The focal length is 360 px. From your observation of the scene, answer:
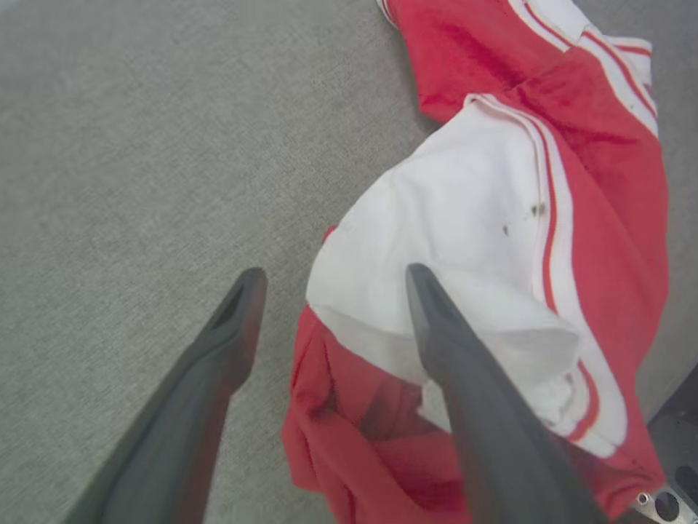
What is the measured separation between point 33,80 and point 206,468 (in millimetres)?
282

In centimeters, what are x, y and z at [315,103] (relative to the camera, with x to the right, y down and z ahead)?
(-2.0, -9.2, 20.4)

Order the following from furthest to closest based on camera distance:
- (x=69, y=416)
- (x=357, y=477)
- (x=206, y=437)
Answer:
(x=69, y=416), (x=357, y=477), (x=206, y=437)

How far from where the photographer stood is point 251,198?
0.625 feet

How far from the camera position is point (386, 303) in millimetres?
119

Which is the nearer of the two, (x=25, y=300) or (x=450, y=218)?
(x=450, y=218)

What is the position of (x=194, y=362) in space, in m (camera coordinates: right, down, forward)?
(-0.031, 0.020, 0.071)

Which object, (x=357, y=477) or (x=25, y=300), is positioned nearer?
(x=357, y=477)

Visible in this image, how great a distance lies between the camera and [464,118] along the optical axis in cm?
16.5

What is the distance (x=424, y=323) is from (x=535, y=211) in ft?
0.31

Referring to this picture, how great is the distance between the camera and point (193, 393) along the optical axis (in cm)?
6.6

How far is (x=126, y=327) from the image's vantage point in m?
0.18

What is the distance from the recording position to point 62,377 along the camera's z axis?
0.566ft

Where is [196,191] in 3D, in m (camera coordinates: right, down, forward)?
(-0.082, -0.038, 0.193)

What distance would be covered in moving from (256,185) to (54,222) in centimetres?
11.2

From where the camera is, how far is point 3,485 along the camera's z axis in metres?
0.16

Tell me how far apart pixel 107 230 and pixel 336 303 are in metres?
0.14

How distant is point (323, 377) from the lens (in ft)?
0.43

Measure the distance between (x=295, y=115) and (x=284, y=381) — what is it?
0.473 ft

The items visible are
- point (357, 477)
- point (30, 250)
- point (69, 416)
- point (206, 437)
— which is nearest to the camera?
point (206, 437)

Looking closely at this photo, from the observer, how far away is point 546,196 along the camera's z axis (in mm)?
150

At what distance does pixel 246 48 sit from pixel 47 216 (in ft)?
0.49

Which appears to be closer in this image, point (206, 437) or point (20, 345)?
point (206, 437)
